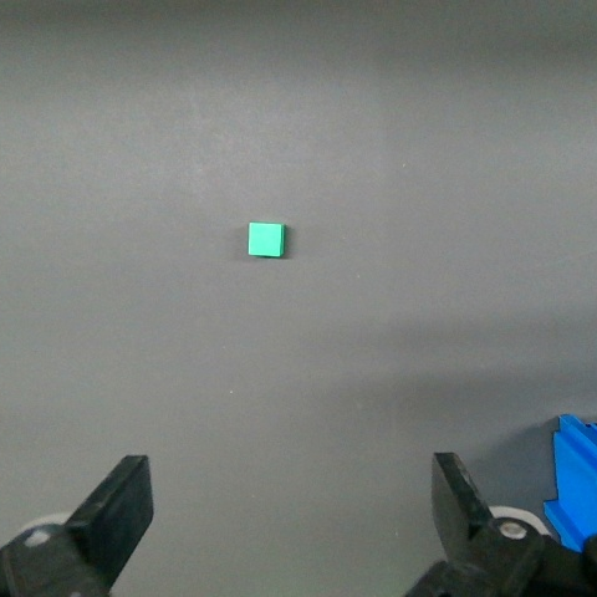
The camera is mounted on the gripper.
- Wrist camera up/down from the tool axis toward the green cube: up
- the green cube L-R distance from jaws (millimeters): left 56
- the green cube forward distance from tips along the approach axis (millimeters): 390
